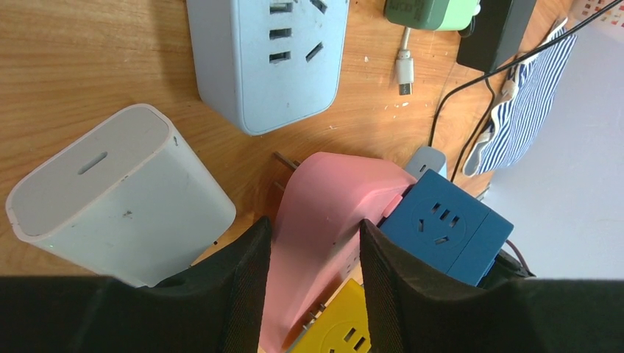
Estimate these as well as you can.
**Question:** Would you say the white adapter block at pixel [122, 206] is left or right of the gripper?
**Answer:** left

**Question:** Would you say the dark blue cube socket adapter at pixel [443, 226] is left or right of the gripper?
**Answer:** right

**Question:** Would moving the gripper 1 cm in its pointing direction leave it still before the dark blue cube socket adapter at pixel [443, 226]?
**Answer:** yes

